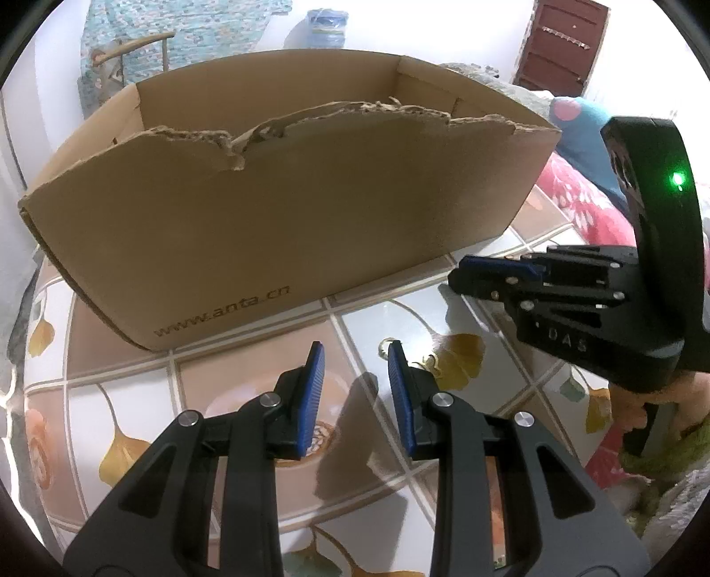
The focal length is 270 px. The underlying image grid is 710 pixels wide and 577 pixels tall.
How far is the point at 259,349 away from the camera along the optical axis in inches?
5.30

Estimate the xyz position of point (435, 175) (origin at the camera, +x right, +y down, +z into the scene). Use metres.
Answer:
(0.036, -0.049, 0.115)

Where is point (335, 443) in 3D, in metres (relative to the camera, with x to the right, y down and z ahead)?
(-0.010, 0.076, 0.111)

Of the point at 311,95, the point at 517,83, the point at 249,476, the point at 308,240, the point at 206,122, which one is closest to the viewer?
the point at 249,476

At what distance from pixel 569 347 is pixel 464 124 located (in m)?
0.104

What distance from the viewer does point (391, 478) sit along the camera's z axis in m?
0.103

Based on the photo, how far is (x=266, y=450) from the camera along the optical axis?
0.059 metres

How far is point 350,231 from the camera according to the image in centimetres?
12.1

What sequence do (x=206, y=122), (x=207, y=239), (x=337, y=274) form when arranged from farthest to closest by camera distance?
(x=206, y=122) > (x=337, y=274) > (x=207, y=239)

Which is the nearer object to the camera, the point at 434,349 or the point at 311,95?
the point at 434,349

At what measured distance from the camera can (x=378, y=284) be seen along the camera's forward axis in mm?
170

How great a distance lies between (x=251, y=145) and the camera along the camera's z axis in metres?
0.066

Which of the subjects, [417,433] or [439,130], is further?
[439,130]

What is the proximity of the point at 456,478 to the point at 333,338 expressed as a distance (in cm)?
10.5

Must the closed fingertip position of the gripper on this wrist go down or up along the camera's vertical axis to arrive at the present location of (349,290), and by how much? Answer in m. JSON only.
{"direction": "up", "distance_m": 0.030}

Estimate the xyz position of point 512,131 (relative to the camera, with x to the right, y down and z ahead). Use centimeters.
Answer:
(8.3, -8.1, 11.2)

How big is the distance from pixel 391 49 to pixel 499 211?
205.7cm

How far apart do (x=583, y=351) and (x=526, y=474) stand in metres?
0.065

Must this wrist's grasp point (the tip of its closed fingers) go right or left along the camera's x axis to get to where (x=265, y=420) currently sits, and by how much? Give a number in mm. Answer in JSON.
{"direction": "left", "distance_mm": 26}

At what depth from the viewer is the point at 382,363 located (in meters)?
0.140

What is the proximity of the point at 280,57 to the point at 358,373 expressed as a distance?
285 millimetres

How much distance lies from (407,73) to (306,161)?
0.895ft

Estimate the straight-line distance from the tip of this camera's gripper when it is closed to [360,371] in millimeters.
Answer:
13

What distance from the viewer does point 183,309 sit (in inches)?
4.14

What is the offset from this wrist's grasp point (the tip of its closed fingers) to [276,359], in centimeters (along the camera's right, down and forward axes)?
(-4.2, 0.5, 0.2)

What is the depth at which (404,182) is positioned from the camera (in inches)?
4.33

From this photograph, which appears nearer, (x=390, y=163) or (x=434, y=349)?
(x=390, y=163)
